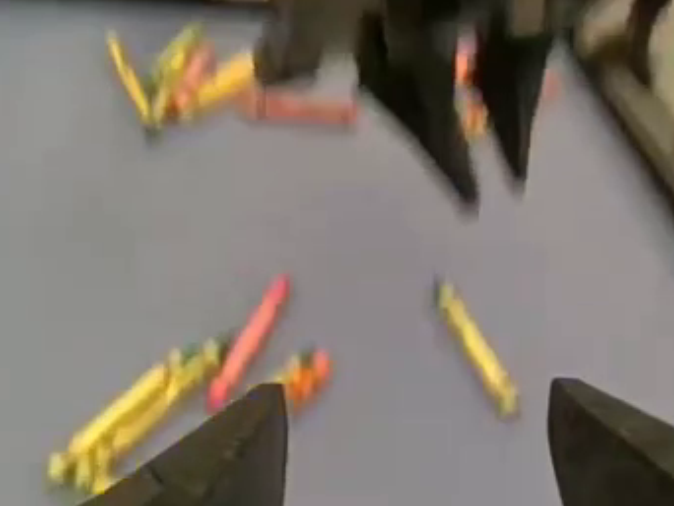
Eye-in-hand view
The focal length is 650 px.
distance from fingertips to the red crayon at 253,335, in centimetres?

Distance is 23.4 cm.

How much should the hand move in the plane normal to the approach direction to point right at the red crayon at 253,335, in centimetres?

Aligning the claw with the red crayon at 253,335 in the gripper's own frame takes 6.4 cm to the left and 7.3 cm down.

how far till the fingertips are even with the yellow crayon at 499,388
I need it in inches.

Around 8.2 in to go.

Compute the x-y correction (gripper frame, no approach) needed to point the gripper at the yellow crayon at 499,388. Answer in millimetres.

Shift 64 mm to the right and 102 mm down.

